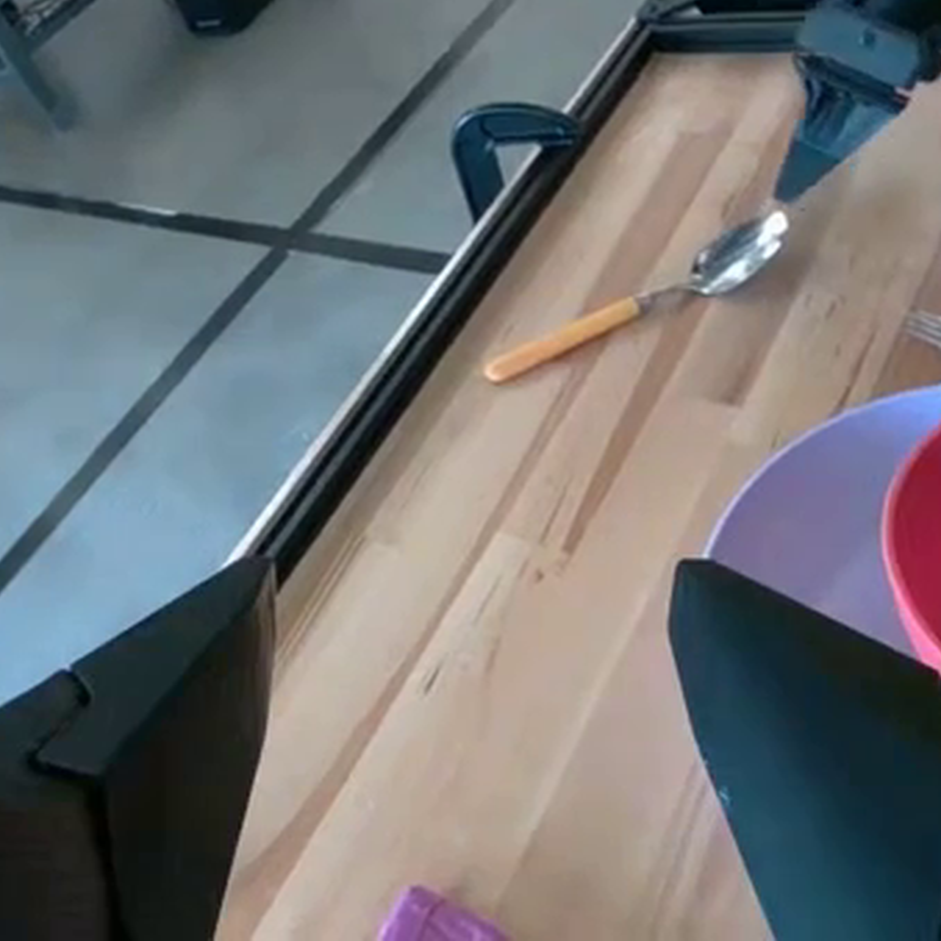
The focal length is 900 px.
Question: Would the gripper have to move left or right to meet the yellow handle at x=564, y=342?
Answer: right

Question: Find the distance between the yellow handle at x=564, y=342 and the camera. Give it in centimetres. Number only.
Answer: 53.5

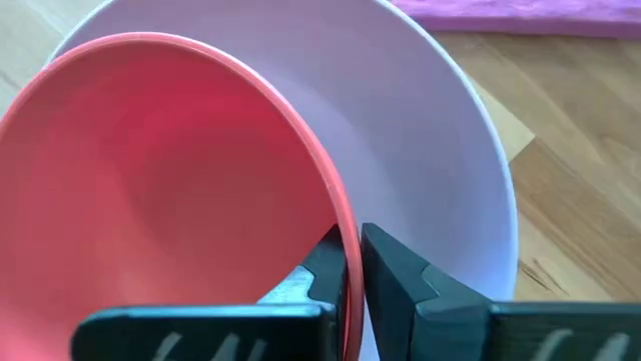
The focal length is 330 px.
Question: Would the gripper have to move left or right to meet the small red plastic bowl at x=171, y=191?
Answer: left

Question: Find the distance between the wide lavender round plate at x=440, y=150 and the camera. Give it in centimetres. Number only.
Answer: 15.2

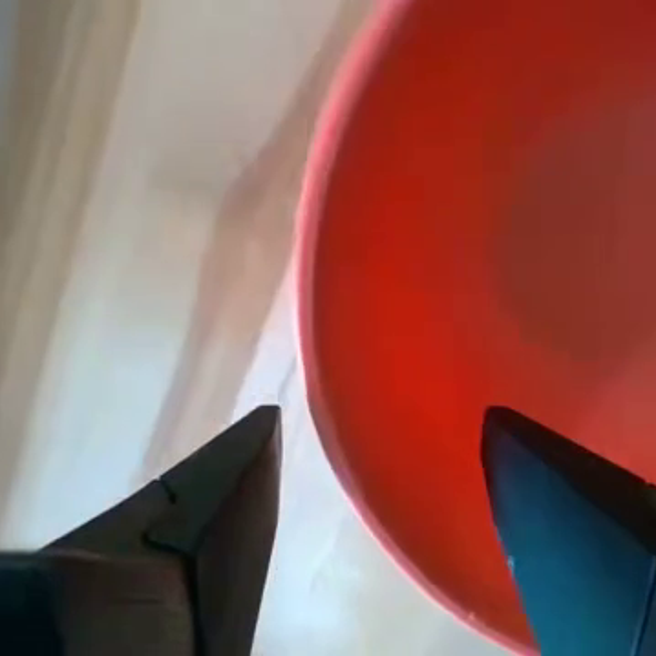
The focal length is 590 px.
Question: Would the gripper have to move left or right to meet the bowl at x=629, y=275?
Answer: right

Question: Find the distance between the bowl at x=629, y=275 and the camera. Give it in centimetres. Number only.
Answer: 14.9

